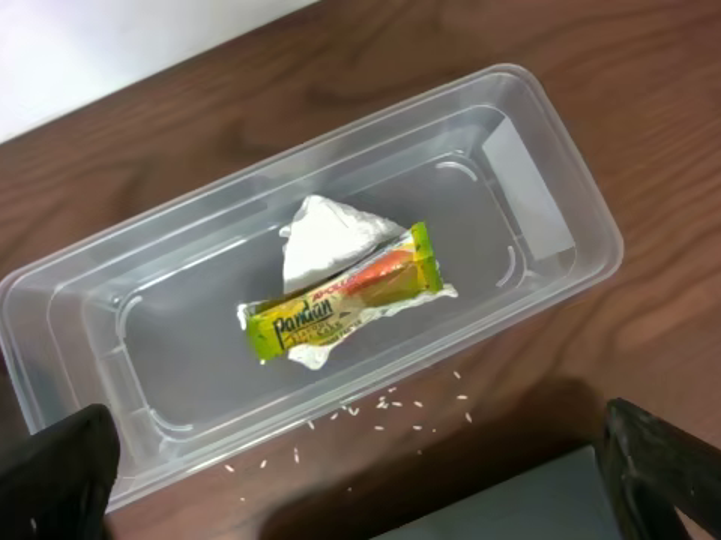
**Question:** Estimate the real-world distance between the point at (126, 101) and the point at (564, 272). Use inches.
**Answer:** about 13.9 in

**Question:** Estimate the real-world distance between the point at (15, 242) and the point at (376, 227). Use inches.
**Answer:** about 10.6 in

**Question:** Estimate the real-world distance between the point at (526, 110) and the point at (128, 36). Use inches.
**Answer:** about 10.6 in

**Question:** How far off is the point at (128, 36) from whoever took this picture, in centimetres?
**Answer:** about 32.6 cm

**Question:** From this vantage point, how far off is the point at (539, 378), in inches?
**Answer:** about 13.9 in

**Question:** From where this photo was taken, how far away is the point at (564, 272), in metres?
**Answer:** about 0.356 m

